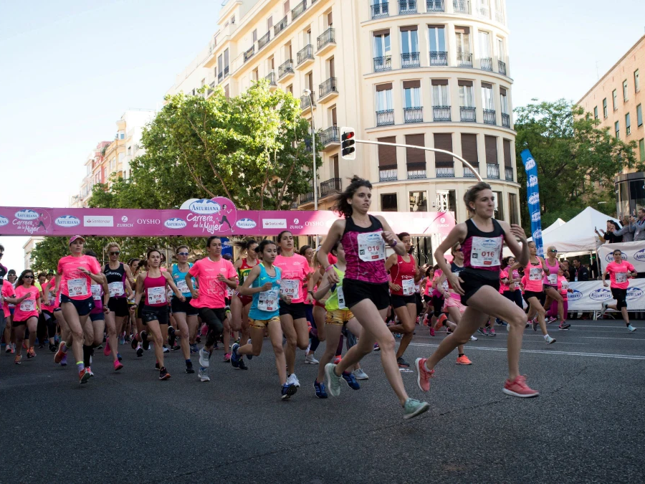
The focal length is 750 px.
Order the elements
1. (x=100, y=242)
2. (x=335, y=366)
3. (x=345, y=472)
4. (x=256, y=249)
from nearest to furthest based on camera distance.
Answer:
(x=345, y=472) → (x=335, y=366) → (x=256, y=249) → (x=100, y=242)

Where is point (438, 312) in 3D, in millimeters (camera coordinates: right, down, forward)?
(2788, 1712, 18106)

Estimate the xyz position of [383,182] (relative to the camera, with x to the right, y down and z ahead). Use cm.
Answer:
(344, -339, 4263)

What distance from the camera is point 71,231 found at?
1108 inches

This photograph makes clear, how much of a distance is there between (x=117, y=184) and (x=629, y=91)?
40.6 m

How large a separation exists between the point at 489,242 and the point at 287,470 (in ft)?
9.45

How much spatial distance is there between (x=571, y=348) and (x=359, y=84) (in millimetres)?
33758

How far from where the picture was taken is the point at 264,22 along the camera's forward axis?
55094mm

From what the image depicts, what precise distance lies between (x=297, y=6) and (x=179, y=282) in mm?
40644

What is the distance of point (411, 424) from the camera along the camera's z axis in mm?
5828

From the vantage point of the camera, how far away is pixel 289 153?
4449cm

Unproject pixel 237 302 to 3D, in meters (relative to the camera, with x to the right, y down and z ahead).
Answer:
(-1.31, 0.94, 11.42)

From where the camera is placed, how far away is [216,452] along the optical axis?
5.19 meters

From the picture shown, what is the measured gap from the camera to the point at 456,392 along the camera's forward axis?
24.2 ft

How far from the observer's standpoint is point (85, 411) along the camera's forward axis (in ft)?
24.0

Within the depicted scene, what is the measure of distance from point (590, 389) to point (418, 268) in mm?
3958

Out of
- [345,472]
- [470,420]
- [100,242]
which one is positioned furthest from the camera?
[100,242]

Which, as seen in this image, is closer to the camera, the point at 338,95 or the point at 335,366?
the point at 335,366

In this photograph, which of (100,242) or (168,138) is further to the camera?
(100,242)

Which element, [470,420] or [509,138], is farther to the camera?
[509,138]

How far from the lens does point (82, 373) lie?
30.6 feet

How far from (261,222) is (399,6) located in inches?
750

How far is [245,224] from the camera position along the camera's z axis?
30.8 meters
